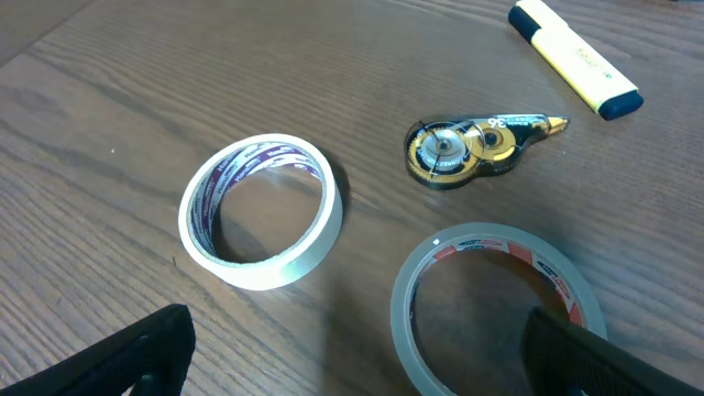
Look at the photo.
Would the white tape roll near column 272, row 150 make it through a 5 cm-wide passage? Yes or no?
no
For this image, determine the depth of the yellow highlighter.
The camera is 21.7 cm from the yellow highlighter.
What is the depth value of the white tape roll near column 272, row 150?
I'd estimate 22.7 cm.
